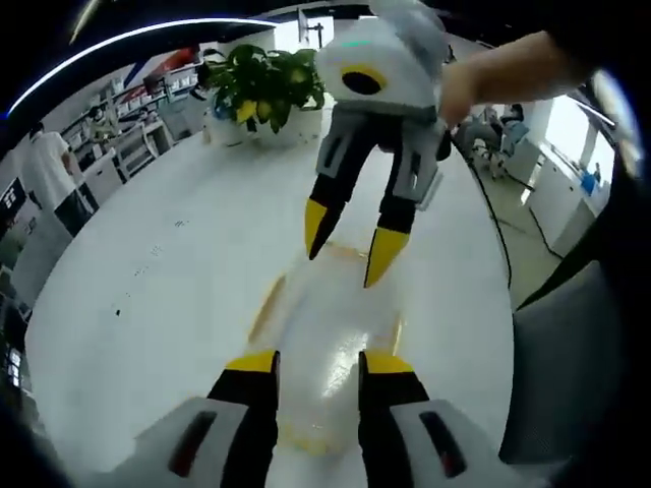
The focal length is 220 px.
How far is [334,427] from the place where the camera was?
15.8 cm

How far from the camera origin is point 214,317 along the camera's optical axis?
0.779 feet

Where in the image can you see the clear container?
[323,351]

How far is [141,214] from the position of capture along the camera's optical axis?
0.402 m

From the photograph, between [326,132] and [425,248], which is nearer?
[425,248]

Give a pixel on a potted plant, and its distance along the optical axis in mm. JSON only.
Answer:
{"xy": [267, 88], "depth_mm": 387}

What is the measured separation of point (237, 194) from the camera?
41.1 cm

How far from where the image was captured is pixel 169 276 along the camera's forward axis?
0.279 metres

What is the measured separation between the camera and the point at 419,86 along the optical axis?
8.0 cm

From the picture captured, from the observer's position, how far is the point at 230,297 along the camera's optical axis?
25.7 cm

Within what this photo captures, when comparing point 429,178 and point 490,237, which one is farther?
point 490,237

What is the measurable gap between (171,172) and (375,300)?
705 mm

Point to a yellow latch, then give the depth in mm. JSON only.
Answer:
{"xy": [263, 307], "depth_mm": 246}

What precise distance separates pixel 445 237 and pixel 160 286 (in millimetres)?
470

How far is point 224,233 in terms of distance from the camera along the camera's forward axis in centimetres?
33.6

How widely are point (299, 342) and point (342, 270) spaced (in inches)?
4.28

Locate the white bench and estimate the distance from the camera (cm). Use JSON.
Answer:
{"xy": [153, 285], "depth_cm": 26.7}

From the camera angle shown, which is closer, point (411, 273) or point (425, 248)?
point (411, 273)

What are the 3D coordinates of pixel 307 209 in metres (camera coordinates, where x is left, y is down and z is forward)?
(0.011, -0.034, 0.171)

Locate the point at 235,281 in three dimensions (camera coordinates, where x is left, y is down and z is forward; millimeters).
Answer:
(117, 39, 274)

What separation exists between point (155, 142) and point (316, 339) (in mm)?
3404
